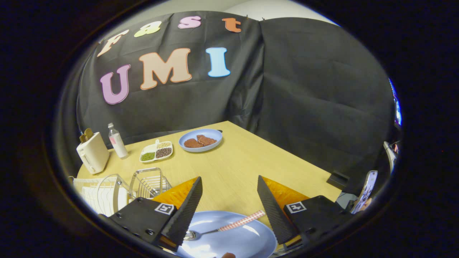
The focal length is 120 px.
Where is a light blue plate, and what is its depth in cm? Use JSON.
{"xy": [212, 133], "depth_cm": 62.8}
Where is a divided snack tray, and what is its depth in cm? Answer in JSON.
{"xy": [152, 148], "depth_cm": 48.6}
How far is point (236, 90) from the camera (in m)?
0.912
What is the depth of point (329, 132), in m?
0.574
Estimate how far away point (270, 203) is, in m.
0.083
